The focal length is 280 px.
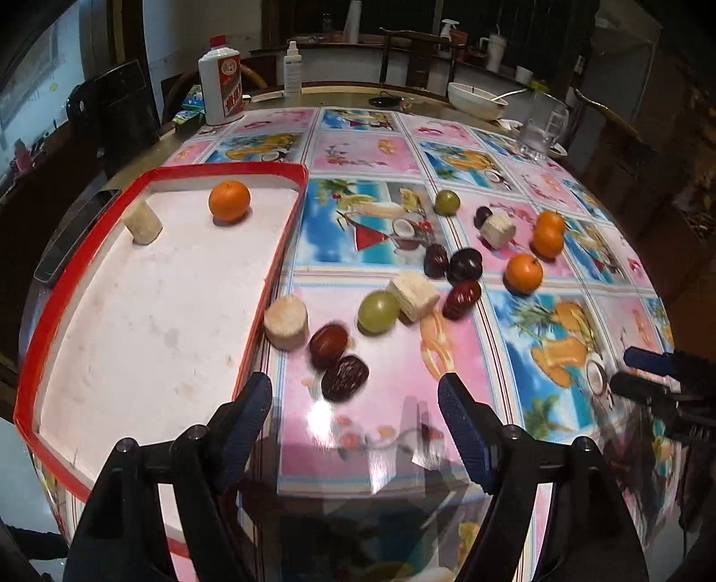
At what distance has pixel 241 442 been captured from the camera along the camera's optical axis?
79mm

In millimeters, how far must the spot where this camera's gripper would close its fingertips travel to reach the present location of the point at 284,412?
47

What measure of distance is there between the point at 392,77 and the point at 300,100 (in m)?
1.013

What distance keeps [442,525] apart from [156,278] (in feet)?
0.845

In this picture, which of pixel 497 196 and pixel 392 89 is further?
pixel 392 89

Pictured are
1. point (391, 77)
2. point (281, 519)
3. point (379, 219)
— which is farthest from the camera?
point (391, 77)

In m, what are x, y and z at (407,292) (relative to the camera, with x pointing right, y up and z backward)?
(0.032, 0.006, -0.165)

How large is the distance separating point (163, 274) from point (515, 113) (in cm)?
186.2

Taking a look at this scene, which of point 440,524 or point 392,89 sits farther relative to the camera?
point 392,89

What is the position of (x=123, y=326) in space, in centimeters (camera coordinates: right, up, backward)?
(-17.2, -1.8, -15.1)

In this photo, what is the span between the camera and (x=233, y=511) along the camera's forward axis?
0.103m

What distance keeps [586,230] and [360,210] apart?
0.341 meters

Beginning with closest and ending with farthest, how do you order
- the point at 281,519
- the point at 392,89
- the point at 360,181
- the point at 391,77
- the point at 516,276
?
the point at 281,519 < the point at 516,276 < the point at 360,181 < the point at 392,89 < the point at 391,77

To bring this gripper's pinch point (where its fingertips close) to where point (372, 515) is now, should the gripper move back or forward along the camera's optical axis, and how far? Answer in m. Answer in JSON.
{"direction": "back", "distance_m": 0.020}

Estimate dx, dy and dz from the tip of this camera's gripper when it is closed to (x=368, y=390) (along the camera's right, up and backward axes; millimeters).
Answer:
(8, -15, -21)

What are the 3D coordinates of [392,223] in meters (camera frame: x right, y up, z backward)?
(0.033, 0.070, -0.236)

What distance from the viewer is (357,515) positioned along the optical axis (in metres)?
0.110

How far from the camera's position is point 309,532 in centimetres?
10.2

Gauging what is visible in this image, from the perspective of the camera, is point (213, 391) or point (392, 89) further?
point (392, 89)

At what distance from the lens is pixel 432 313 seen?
18.4cm

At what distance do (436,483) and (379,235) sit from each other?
0.186m

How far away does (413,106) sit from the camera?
51.7cm

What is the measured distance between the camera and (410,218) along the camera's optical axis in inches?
9.53

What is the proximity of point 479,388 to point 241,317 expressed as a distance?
6.21 inches

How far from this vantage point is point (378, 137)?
0.354 metres

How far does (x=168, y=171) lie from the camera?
0.226 meters

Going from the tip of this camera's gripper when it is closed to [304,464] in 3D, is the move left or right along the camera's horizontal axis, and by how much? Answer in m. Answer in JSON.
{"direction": "left", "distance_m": 0.026}
